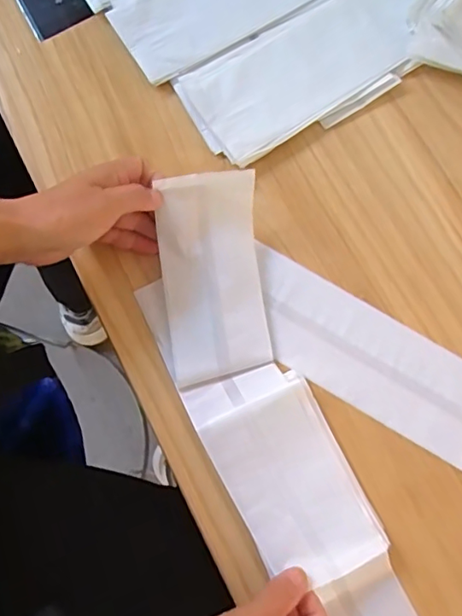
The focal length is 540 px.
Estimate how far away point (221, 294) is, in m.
0.400
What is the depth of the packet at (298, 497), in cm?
37.6
